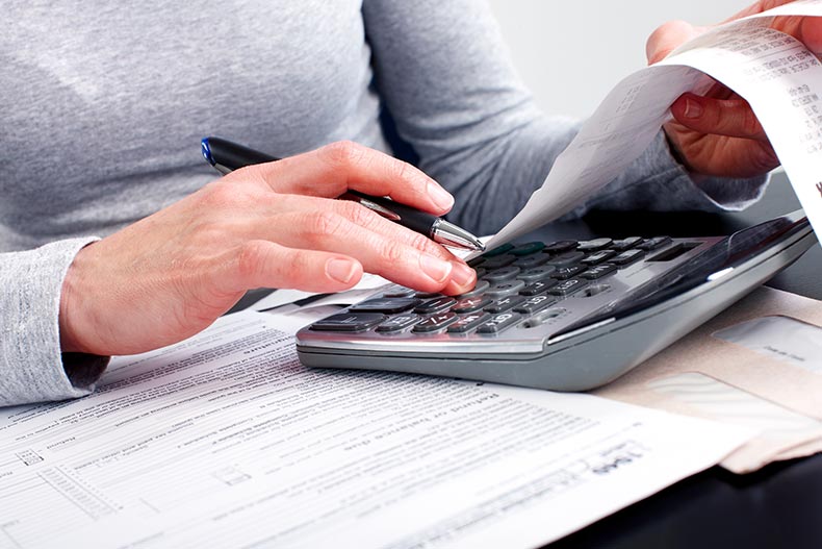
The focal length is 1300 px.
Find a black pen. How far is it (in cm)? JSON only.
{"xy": [379, 204], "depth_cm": 54.0}
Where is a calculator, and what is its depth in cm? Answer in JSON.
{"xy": [559, 306], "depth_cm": 44.9}
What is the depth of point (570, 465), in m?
0.382
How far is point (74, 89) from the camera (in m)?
0.702
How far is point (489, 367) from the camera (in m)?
0.437
